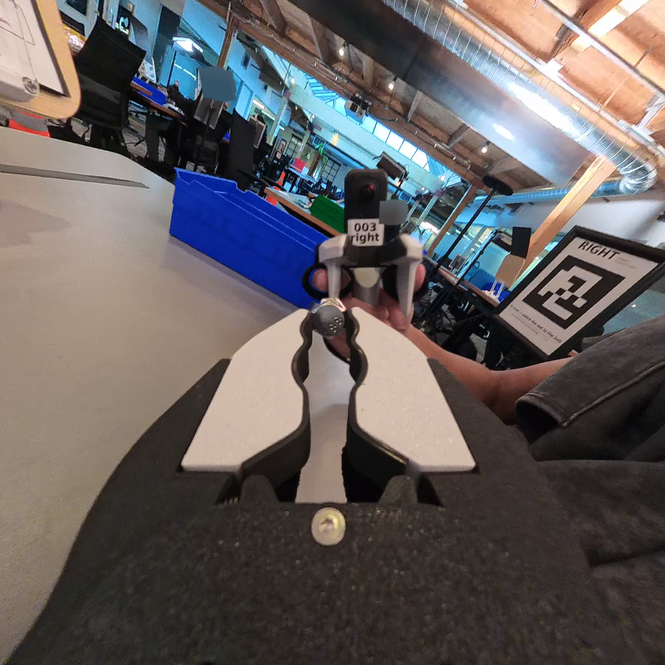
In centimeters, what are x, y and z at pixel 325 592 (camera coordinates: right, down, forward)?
(-0.1, 3.9, 4.2)

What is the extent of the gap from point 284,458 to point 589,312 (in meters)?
0.82

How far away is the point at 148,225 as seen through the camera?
45.6 cm

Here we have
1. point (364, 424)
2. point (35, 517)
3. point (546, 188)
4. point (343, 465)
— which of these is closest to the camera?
point (364, 424)

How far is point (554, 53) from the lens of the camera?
292.8cm

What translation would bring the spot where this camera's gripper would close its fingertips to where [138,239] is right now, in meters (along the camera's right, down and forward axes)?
(-0.280, -0.124, 0.260)

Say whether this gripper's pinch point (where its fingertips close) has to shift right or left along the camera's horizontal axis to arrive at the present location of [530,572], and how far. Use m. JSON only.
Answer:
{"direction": "right", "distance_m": 0.032}

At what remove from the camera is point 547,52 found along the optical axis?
121.35 inches

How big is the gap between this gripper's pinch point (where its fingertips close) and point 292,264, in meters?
0.33

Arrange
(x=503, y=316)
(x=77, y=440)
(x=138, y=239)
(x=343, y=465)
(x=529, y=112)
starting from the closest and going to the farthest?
(x=77, y=440) < (x=343, y=465) < (x=138, y=239) < (x=503, y=316) < (x=529, y=112)

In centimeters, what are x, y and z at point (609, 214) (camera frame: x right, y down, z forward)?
(446.8, -190.9, 450.2)

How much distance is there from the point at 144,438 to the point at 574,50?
4.46 metres

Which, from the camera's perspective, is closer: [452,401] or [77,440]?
[452,401]

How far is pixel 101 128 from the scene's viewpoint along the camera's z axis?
99.44 inches

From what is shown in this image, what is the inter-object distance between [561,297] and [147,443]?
2.906 ft

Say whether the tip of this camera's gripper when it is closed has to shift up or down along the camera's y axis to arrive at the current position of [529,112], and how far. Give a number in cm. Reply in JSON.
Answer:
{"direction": "up", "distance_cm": 265.2}

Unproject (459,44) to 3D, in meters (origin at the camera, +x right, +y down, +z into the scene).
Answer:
(1.289, -2.914, 2.826)

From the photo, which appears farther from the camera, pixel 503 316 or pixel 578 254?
pixel 503 316

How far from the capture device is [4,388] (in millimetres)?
170

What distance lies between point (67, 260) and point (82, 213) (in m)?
0.14

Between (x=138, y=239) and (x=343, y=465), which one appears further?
(x=138, y=239)

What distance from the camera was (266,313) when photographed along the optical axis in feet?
1.36

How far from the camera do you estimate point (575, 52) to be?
269.2 centimetres

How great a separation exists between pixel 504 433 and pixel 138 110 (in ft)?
23.62

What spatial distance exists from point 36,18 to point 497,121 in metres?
4.62

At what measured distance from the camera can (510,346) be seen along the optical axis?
2.69 meters

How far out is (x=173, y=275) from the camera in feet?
1.22
